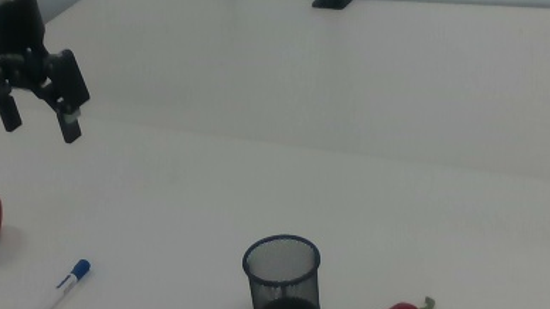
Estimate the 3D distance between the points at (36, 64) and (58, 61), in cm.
3.1
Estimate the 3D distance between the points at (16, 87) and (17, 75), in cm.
2.9
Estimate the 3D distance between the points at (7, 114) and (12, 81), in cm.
6.1
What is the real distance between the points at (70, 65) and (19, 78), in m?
0.060
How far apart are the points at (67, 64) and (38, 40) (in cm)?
4.0
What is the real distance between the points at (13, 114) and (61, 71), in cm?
13.4
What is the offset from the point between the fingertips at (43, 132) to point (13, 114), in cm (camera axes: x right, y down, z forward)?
-3.7, -2.2, 1.7
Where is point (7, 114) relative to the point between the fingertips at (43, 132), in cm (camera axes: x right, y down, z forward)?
-4.2, -2.1, 1.0
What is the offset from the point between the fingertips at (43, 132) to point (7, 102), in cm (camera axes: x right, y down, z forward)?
-4.2, -3.4, 0.7
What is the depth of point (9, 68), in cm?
91.9
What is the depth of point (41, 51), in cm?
89.7
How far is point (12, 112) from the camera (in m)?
0.984
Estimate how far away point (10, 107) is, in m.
0.981
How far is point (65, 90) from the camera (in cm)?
88.6
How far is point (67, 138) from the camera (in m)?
0.932
